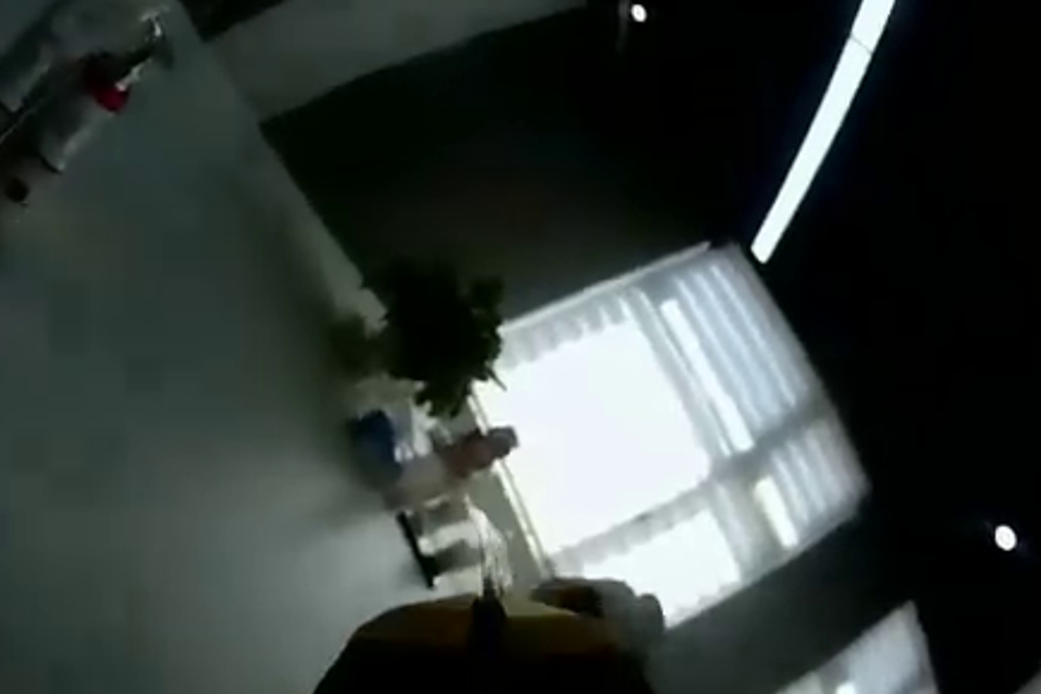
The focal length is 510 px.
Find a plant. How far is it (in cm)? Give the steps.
Location: (439, 336)
Edge pixels: (436, 264), (436, 415)
Size in pixels = 415 - 264 = 151 px
Actual size ~ 34.3 cm
Depth = focal length * actual size / size in pixels = 510 * 34.3 / 151 = 115.8 cm
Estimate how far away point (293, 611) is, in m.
0.422
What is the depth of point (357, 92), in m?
3.100
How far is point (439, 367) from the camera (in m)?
1.094
